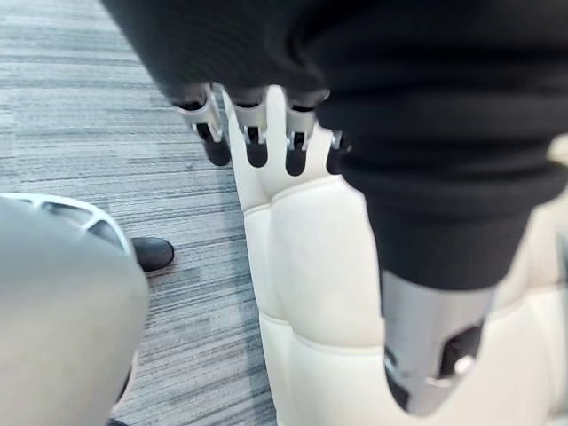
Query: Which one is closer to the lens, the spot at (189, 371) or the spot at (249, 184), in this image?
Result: The spot at (249, 184)
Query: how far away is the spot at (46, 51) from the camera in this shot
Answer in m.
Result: 0.512 m
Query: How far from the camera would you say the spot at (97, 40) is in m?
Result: 0.542 m
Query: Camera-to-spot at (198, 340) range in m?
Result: 0.540 m
